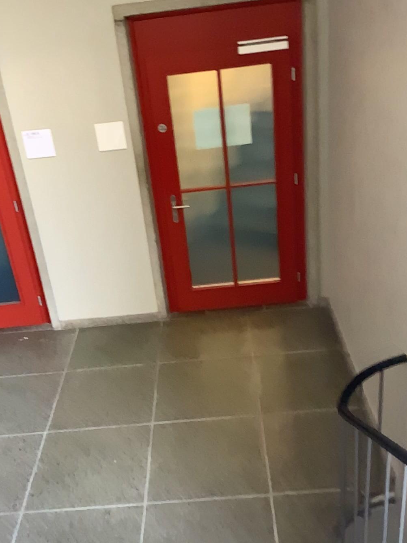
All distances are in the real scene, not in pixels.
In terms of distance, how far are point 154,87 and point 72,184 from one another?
969 millimetres

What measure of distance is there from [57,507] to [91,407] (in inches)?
35.6

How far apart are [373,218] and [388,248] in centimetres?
31

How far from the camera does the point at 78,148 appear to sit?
15.8 ft

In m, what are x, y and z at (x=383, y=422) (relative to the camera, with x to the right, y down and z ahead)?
(0.97, 0.82, 3.52)

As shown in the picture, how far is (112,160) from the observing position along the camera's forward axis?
4823mm

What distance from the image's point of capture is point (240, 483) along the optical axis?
3.79 metres

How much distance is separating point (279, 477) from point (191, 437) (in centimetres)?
66

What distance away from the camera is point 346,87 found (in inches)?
154

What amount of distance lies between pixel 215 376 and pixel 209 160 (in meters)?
1.64

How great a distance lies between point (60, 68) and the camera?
4.52m

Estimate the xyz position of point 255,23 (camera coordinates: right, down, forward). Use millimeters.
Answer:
(355, -1703, 4464)

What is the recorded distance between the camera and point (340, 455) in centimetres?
345

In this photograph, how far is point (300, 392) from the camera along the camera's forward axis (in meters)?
4.45

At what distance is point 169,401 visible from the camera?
4527 mm

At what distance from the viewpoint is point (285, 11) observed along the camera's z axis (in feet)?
14.5

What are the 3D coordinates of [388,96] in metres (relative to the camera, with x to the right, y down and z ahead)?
(0.87, -0.82, 3.05)
